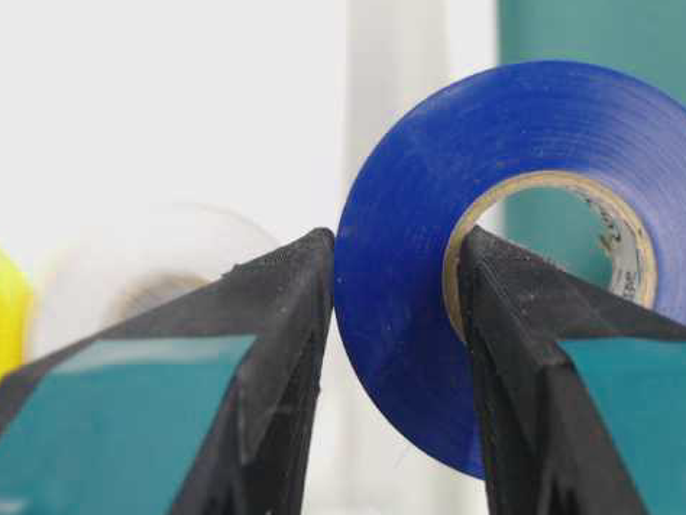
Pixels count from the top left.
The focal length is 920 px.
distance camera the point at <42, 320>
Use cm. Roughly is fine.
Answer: 24 centimeters or so.
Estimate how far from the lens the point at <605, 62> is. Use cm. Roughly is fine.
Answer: Looks like 25 centimeters.
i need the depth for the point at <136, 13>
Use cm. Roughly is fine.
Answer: 27 centimeters.
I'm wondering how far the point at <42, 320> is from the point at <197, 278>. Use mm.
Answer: Looks like 43 millimeters.
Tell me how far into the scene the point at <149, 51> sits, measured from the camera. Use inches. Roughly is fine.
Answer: Estimated at 10 inches.
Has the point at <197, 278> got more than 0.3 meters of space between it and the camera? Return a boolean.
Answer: False
